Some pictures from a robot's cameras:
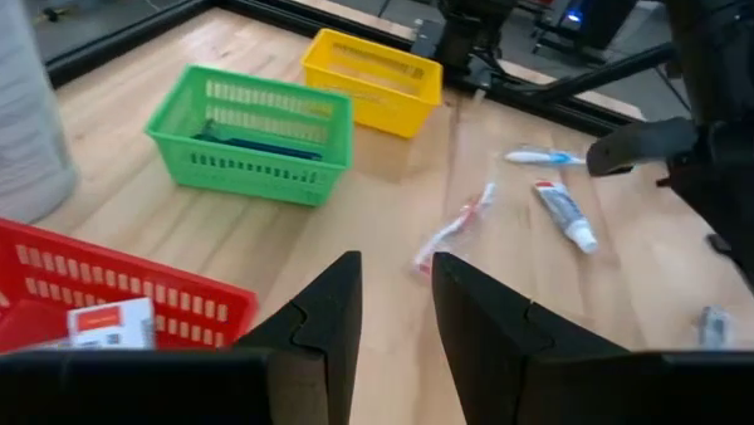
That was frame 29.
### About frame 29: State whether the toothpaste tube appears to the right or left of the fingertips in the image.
right

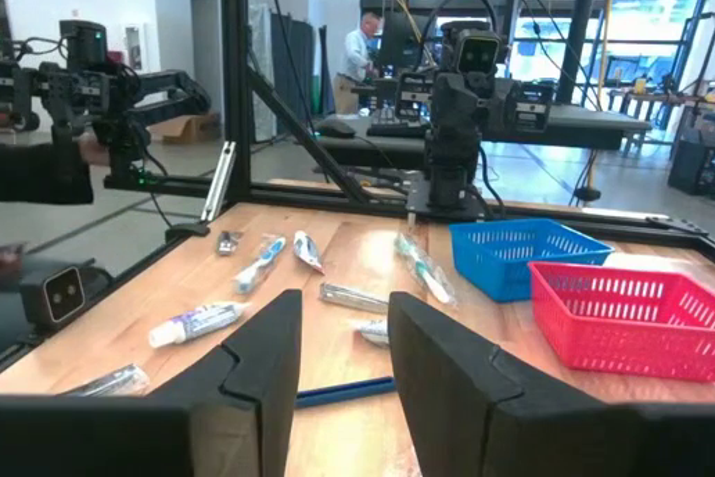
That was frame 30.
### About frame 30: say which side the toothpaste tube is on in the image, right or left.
left

